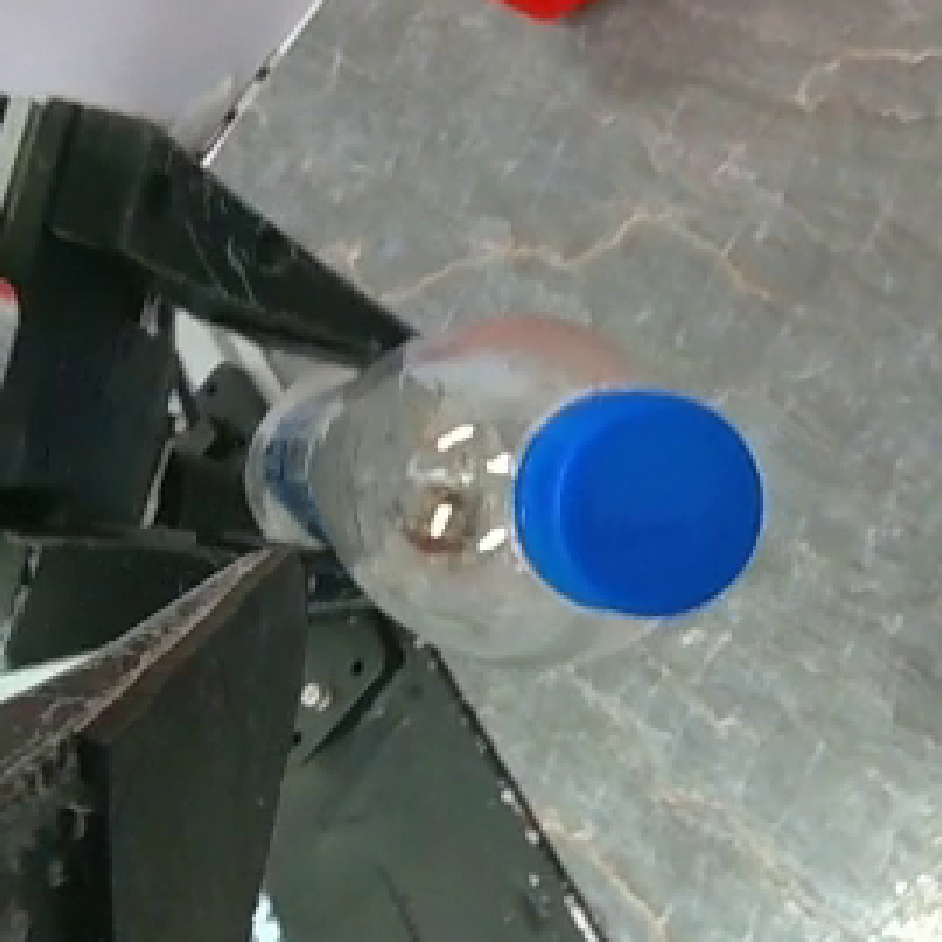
Would tapping the blue cap at (639, 485) from the left move it closer to the middle of the image? no
Would the blue cap at (639, 485) mostly fit inside a crop of the image's left half? no
